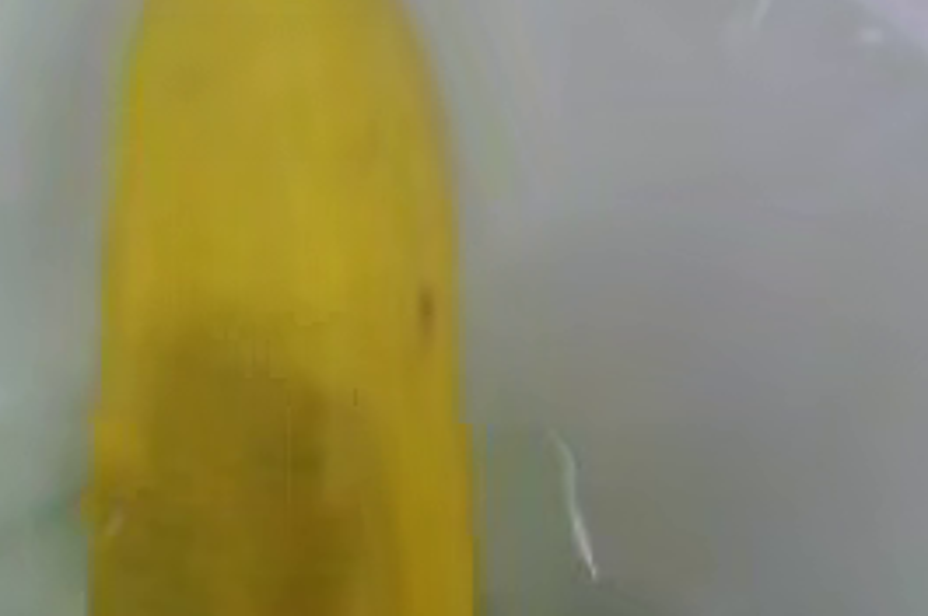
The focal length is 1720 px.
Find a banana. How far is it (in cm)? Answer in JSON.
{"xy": [281, 544], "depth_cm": 15.9}
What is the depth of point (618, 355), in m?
0.202
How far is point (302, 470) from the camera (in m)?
0.159
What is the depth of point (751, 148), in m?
0.184
